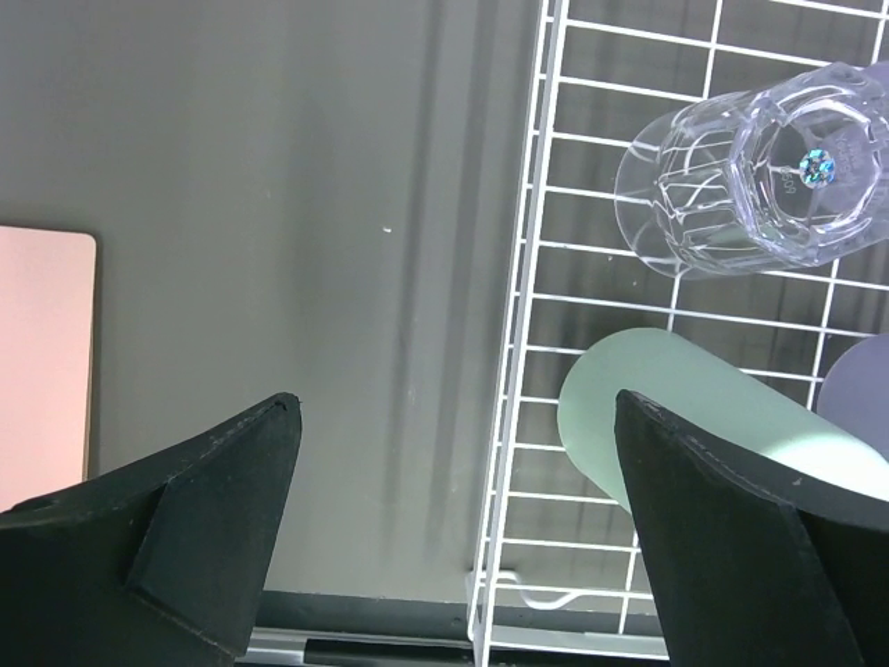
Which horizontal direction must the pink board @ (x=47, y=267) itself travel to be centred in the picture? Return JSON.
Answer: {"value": "right"}
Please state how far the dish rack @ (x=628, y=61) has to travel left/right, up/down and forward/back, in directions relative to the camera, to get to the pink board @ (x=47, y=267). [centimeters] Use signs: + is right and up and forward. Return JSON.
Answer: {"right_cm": -31.9, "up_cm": -11.7, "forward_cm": -1.1}
